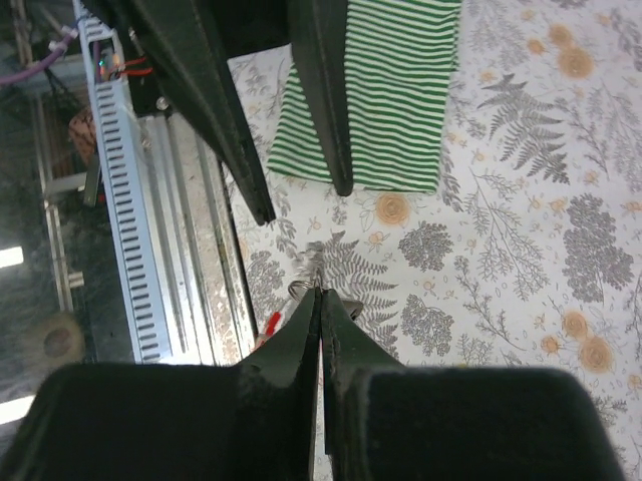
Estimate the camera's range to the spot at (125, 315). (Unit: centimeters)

roughly 42.5 centimeters

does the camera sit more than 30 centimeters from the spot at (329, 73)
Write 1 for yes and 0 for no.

0

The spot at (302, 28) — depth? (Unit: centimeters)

roughly 12.9 centimeters

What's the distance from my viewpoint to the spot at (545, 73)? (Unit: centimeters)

roughly 49.6 centimeters

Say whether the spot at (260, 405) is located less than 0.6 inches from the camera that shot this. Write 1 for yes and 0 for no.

0

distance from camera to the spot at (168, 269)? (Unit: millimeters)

roughly 435 millimeters

